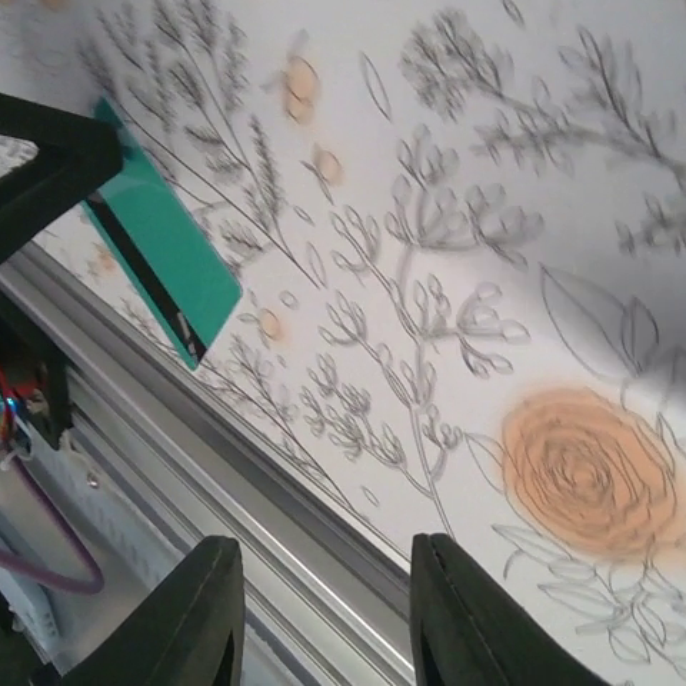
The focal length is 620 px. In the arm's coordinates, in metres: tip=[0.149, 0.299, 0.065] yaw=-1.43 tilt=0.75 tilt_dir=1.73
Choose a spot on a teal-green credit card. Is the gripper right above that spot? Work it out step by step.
Teal-green credit card: pixel (175, 267)
Going straight down, the gripper lands at: (521, 415)
Gap right in the image ≈ -0.128 m
Gap up in the image ≈ 0.006 m
Image right, in the arm's axes = (cos(yaw), sin(yaw)) = (cos(-1.43), sin(-1.43)) = (0.140, -0.990)
Image up, in the arm's axes = (-sin(yaw), cos(yaw)) = (0.990, 0.140)
Move = gap right * image right + gap up * image up = -0.128 * (0.140, -0.990) + 0.006 * (0.990, 0.140) = (-0.012, 0.128) m
Goal = tip + move = (0.149, 0.299) + (-0.012, 0.128) = (0.137, 0.427) m
Length of the move = sqrt((-0.012)^2 + 0.128^2) = 0.129 m
Lined up (within 0.02 m)? 0.129 >= 0.02, so no
